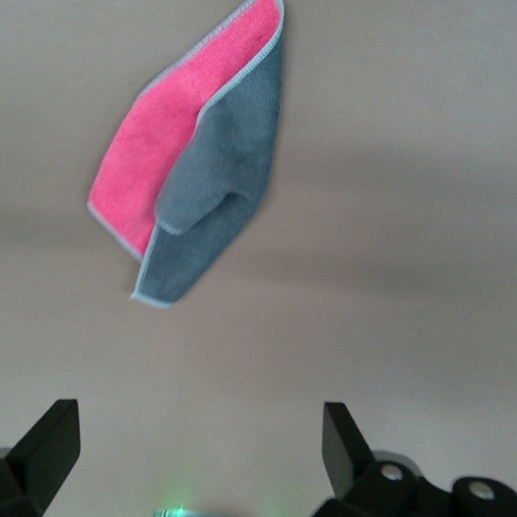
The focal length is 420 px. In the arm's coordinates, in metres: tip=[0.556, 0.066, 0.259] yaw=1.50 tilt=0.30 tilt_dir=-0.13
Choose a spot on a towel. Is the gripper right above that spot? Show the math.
Towel: at (181, 182)
Where the gripper would land: (223, 215)
Gap right in the image ≈ -0.035 m
Gap up in the image ≈ 0.037 m
Image right, in the arm's axes = (cos(yaw), sin(yaw)) = (cos(1.50), sin(1.50)) = (0.071, 0.997)
Image up, in the arm's axes = (-sin(yaw), cos(yaw)) = (-0.997, 0.071)
Move = gap right · image right + gap up · image up = -0.035 · (0.071, 0.997) + 0.037 · (-0.997, 0.071) = (-0.039, -0.032) m
Goal = tip + move = (0.556, 0.066) + (-0.039, -0.032) = (0.517, 0.034) m
Distance to move = √((-0.039)² + (-0.032)²) = 0.050 m
Lined up (within 0.02 m)? 0.050 ≥ 0.02, so no
